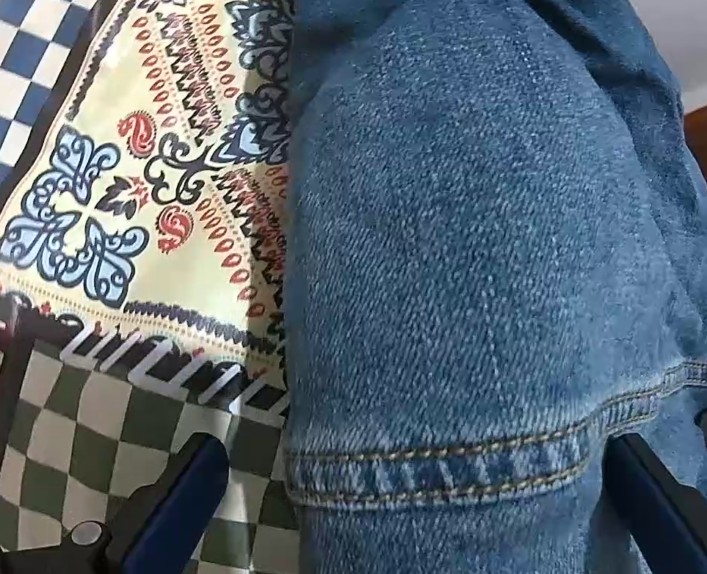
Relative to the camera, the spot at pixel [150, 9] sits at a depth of 12.6 centimetres.
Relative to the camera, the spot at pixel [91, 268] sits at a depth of 11.5 centimetres.
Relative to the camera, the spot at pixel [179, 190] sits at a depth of 12.8 centimetres.
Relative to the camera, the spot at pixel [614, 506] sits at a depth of 8.2 centimetres.
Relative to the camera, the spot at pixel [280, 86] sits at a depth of 13.8 centimetres.
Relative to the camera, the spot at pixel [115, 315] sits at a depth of 11.5 centimetres.
